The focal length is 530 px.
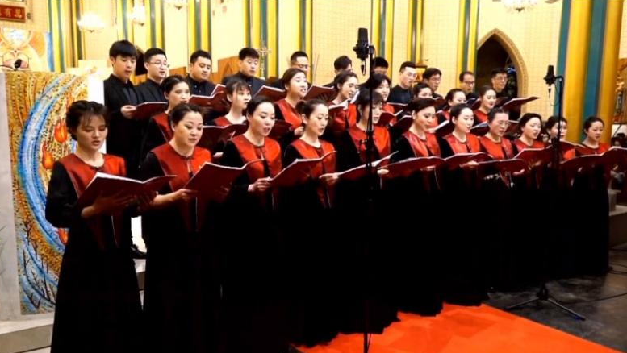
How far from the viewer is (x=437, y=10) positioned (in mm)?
9980

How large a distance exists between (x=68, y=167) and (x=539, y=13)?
10432mm

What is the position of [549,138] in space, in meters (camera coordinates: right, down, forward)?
(2.22, -0.36, 5.00)

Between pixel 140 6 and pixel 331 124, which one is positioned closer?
pixel 331 124

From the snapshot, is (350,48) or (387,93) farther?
(350,48)

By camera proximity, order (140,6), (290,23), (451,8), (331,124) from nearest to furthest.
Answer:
1. (331,124)
2. (290,23)
3. (451,8)
4. (140,6)

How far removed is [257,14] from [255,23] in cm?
13

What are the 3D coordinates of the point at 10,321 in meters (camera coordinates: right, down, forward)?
(-1.75, 0.84, 3.08)

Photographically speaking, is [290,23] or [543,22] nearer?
[290,23]

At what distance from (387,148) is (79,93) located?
200 cm

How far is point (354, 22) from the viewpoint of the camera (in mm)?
9044

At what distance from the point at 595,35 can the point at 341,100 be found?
3795 mm

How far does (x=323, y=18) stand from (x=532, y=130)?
5.06m

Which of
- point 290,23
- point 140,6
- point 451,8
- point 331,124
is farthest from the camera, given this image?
point 140,6

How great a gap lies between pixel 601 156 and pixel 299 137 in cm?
262

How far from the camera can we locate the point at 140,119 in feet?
12.0

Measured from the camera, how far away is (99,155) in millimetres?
2311

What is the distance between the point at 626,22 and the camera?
9.22m

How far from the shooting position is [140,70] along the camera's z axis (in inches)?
177

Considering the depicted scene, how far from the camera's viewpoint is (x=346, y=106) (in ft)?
11.9

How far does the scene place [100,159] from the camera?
2298mm

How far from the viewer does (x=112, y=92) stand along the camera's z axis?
3.83 meters

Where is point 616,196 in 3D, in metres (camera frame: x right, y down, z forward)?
(3.60, 0.23, 6.30)
